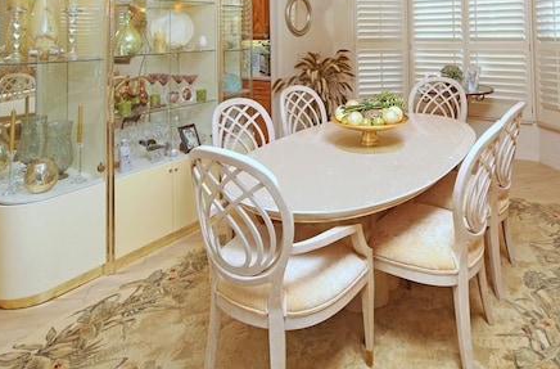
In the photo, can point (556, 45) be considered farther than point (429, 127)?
Yes

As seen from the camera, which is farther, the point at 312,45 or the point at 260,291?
the point at 312,45

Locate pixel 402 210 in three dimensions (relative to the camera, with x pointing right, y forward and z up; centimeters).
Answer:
(61, 234, -13)

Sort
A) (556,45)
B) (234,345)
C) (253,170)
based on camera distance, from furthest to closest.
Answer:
1. (556,45)
2. (234,345)
3. (253,170)

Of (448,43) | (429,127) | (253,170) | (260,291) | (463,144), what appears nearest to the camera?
(253,170)

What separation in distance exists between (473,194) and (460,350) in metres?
0.66

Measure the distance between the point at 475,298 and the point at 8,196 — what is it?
8.59 ft

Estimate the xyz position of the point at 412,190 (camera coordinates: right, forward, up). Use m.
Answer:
(0.55, 1.95, -0.03)

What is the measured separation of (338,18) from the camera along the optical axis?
5.73 m

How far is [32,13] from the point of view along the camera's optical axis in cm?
275

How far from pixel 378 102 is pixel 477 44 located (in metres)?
3.35

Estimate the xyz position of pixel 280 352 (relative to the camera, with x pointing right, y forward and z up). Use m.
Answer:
(0.01, 1.68, -0.58)

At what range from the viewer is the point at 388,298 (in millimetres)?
2588

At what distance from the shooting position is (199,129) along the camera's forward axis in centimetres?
392

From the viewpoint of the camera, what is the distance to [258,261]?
64.1 inches

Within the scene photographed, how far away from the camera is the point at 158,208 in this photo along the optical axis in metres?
3.40

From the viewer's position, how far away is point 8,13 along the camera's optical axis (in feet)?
8.74

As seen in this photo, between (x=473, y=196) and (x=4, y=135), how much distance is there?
2.45m

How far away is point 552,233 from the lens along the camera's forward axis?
11.0 ft

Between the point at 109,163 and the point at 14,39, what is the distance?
847mm

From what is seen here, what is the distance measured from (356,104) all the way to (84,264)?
1.88 m

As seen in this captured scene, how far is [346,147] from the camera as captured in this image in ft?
8.86
